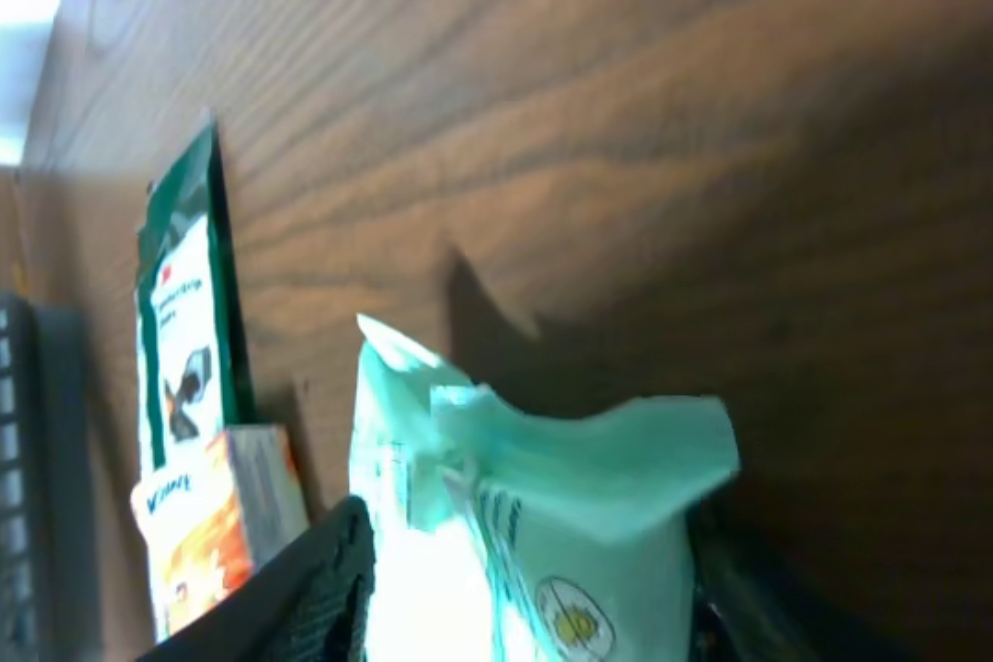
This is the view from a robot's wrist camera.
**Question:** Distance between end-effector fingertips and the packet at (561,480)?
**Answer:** It measures 13 millimetres.

